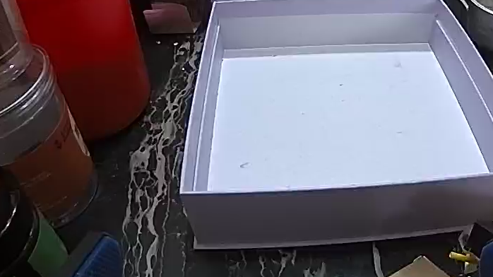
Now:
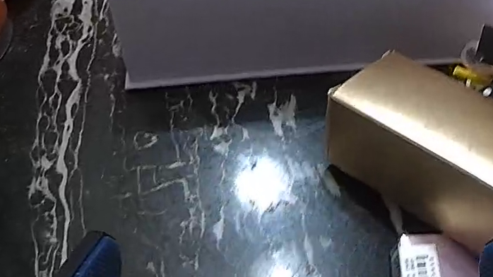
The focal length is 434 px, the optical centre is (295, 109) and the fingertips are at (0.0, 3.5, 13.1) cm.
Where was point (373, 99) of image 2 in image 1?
out of view
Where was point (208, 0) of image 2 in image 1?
[259, 202]
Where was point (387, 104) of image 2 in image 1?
out of view
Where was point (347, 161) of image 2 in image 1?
out of view
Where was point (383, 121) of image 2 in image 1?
out of view
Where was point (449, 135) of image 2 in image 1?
out of view
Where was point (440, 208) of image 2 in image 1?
out of view
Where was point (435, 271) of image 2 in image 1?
out of view
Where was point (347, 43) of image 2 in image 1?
[370, 225]
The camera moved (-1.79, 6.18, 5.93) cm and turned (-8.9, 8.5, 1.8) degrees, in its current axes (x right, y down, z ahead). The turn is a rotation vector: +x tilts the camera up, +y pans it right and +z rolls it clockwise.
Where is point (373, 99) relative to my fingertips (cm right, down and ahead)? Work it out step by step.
Match in image 1: out of view, so can't triangulate
Estimated depth ≈ 16.1 cm
Right of the camera = (x − centre x) × depth ÷ focal length = (373 − 295) × 16.1 ÷ 434 = 2.9 cm
Down from the camera = (y − centre y) × depth ÷ focal length = (99 − 109) × 16.1 ÷ 434 = -0.4 cm
From the fingertips = (right, down, depth) − fingertips = (2.9, -0.4, 16.1) − (0.0, 3.5, 13.1) = (2.9, -3.9, 3.0) cm
Is that point where the fingertips would close? no
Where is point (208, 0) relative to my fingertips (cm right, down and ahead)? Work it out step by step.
Match in image 1: (259, 202)
Lens distortion: small
Without the rotation = (259, 202) rotated by (8.9, -8.5, -1.8) degrees = (196, 137)
Shift in y = 137 − 0 = 137 px
Pixels from centre = 137 − 109 = 28 px
Depth = (focal length × move down − pixels from centre × move ahead) ÷ shift = (434 × 6.18 − 28 × 5.93) ÷ 137 = (2682.12 − 166.04) ÷ 137 = 2516.08 ÷ 137 = 18.4 cm
Right of the camera ≈ -3.8 cm
Down from the camera ≈ -4.8 cm
From the fingertips = (right, down, depth) − fingertips = (-3.8, -4.8, 18.4) − (0.0, 3.5, 13.1) = (-3.8, -8.3, 5.3) cm
Is that point where the fingertips would close? no
